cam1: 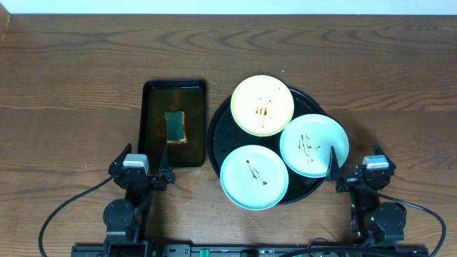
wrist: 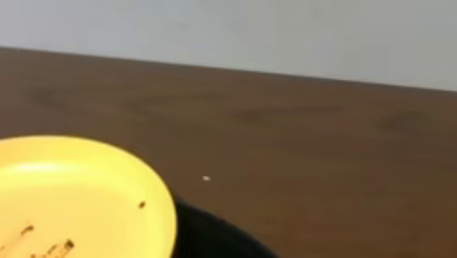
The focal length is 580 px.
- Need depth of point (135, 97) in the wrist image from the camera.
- about 22.9 inches
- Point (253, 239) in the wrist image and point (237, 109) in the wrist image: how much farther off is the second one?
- about 7.2 inches
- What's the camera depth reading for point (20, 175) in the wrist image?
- about 15.8 inches
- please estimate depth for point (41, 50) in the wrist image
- about 26.8 inches
